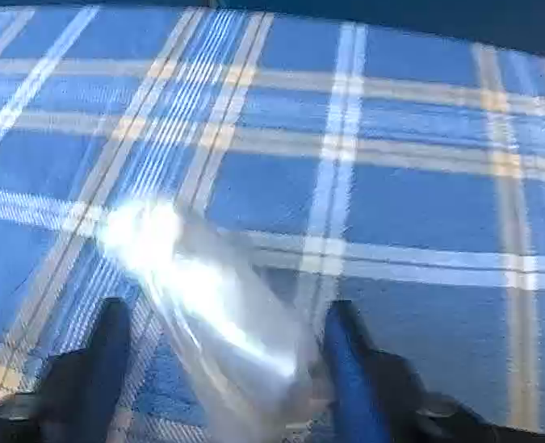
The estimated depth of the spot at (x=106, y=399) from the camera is 0.093 metres.
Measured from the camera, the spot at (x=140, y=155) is 0.185 metres away.
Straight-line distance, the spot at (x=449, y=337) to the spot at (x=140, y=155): 0.129 metres.
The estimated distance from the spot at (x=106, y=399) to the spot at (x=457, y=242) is 0.118 metres.
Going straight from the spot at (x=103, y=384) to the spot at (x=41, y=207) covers 0.103 metres.
